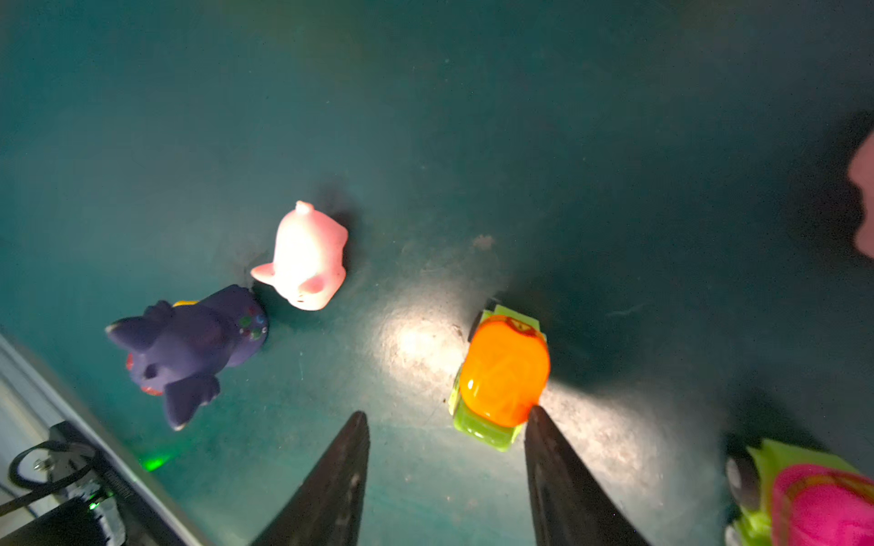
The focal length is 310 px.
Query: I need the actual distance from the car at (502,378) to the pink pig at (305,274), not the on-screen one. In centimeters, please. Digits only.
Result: 9.3
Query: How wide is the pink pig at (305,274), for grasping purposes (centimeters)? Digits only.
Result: 3.5
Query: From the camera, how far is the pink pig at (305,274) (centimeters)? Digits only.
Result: 13.5
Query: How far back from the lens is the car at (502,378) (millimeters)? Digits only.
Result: 94
